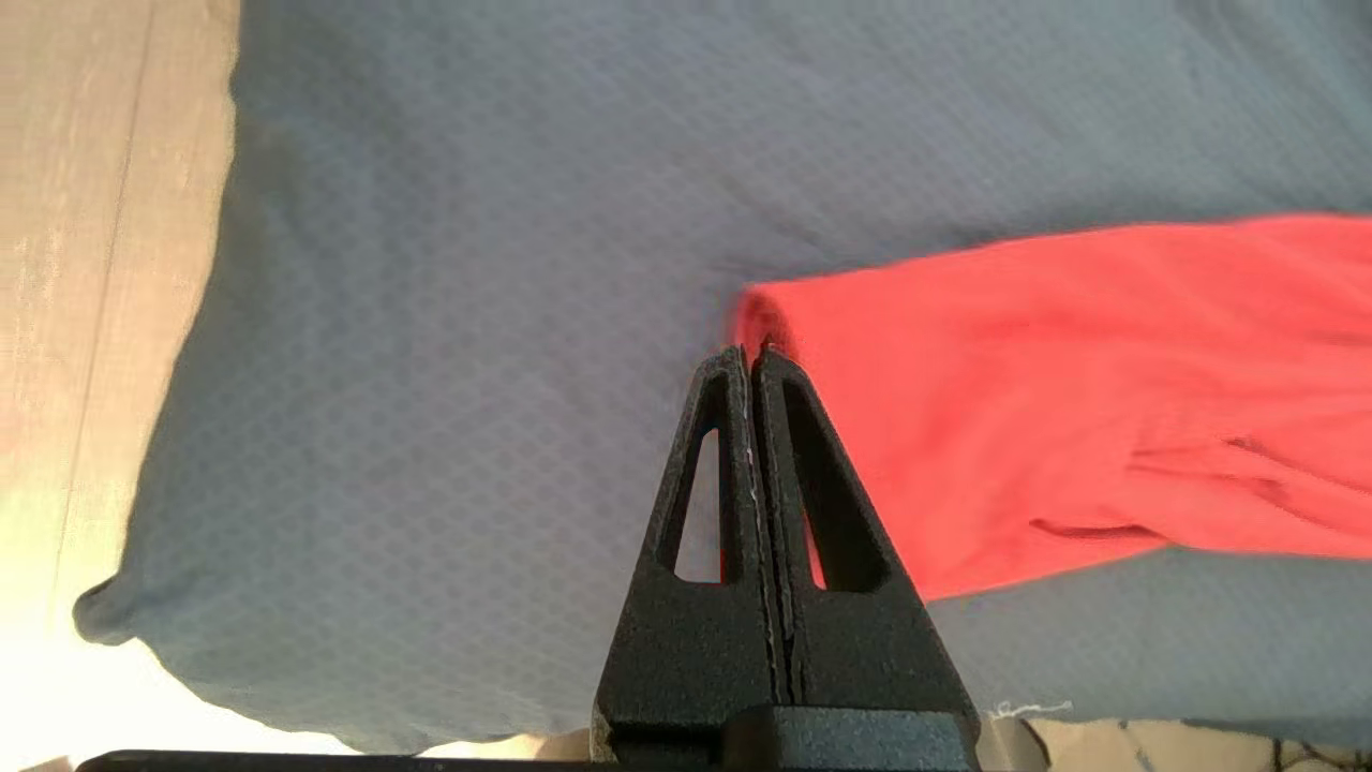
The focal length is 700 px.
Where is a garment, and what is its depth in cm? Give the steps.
Position in the image: (1093, 387)
Edge pixels: (1050, 236), (1081, 568)
Span in the image = sqrt((1081 - 1050)^2 + (568 - 236)^2) = 333 px
True span ≈ 11.8 cm
Distance = focal length * true span / span in the image = 700 * 11.8 / 333 = 24.8 cm
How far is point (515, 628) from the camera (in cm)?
22.8
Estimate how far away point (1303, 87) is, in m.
0.338
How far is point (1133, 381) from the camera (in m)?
0.239
